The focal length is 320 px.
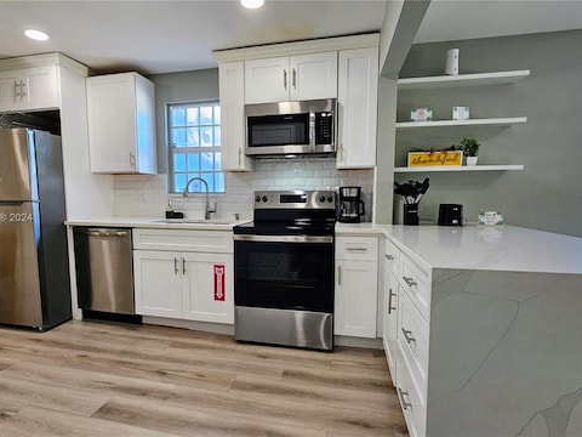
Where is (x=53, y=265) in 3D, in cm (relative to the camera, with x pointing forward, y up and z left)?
(262, -40, 206)

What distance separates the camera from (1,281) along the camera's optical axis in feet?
8.38

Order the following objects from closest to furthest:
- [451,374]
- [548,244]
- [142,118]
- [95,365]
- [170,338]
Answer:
1. [451,374]
2. [548,244]
3. [95,365]
4. [170,338]
5. [142,118]

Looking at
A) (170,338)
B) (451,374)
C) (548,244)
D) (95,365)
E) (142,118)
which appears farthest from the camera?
(142,118)

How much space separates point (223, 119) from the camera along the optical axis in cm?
276

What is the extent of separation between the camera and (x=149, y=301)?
2.67m

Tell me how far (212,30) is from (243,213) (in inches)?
61.3

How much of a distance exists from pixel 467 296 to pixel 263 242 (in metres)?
1.51

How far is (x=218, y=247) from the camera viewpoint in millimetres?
2509

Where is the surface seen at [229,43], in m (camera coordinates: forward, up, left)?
(2.58, 1.42, 0.51)

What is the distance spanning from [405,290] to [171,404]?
137 centimetres

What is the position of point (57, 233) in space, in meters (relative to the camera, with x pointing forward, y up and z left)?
(2.66, -0.13, 2.06)

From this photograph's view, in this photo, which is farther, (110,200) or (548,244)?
(110,200)

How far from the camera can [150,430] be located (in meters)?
1.52

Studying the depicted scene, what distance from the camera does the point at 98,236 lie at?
2.71 metres

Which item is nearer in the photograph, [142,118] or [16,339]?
[16,339]

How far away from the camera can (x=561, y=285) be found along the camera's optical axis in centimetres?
101

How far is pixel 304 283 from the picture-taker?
92.5 inches

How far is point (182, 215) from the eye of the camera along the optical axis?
125 inches

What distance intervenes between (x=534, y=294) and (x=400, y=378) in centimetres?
85

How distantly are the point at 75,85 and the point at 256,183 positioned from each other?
191 cm

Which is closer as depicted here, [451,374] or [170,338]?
[451,374]

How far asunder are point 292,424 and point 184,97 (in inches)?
116
